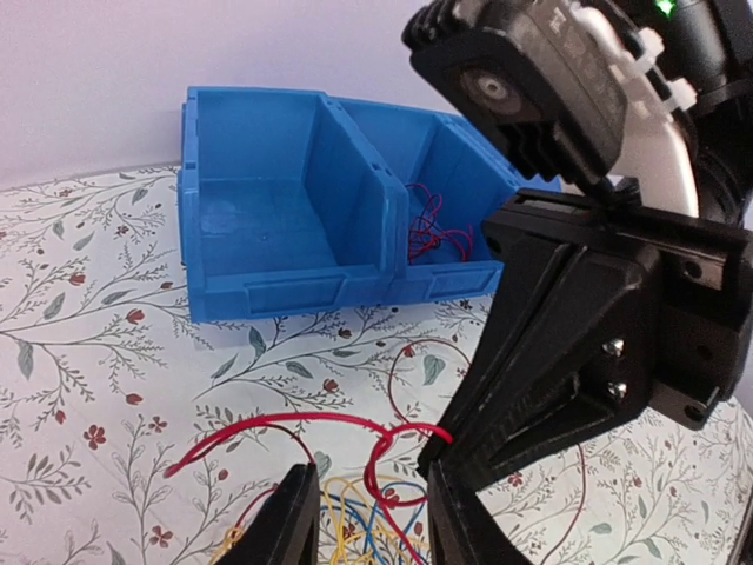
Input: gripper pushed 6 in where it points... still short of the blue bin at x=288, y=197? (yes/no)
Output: yes
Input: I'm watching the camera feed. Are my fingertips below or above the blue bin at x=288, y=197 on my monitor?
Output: below
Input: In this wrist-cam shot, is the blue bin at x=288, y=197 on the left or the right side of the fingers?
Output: left
